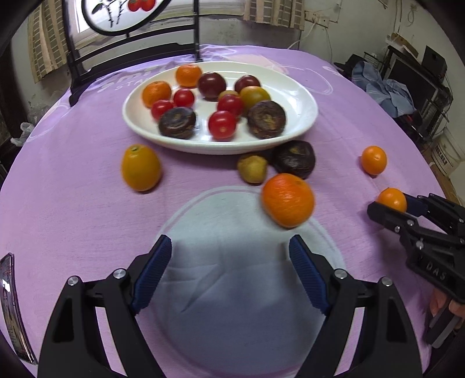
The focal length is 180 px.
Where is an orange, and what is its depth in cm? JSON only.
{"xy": [288, 200], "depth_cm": 12.0}
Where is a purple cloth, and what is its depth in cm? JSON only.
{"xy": [78, 233], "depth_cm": 12.3}
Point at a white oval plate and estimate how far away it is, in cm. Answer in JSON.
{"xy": [299, 104], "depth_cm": 21.9}
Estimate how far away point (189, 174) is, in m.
0.164
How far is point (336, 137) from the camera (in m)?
0.211
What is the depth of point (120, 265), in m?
0.115
